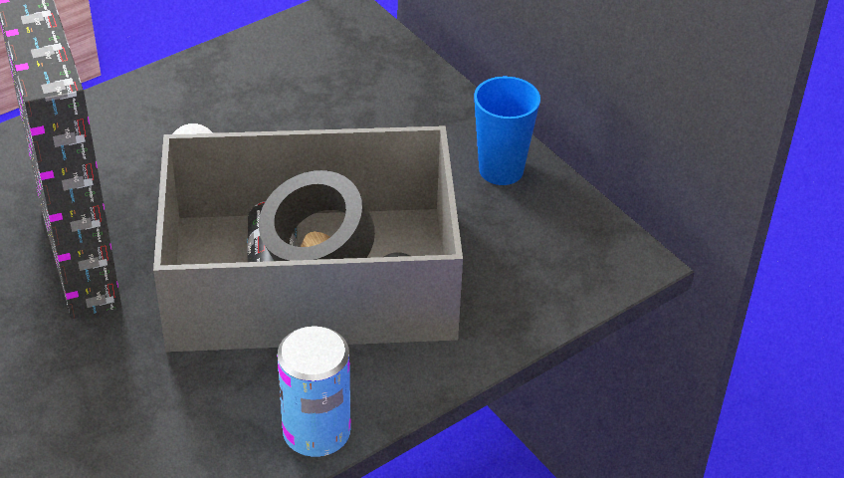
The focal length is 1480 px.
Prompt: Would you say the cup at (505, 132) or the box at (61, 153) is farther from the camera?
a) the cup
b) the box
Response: a

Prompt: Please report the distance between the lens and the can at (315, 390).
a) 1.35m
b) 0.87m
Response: a

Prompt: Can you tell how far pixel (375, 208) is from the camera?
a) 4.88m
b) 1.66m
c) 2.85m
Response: b

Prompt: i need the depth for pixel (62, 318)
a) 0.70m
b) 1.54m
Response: b

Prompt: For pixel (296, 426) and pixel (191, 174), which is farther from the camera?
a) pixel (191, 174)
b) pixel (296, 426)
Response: a

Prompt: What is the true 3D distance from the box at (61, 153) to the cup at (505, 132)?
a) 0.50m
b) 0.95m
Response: a

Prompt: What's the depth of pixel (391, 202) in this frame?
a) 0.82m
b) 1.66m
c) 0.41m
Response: b

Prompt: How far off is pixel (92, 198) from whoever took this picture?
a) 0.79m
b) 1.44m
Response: b

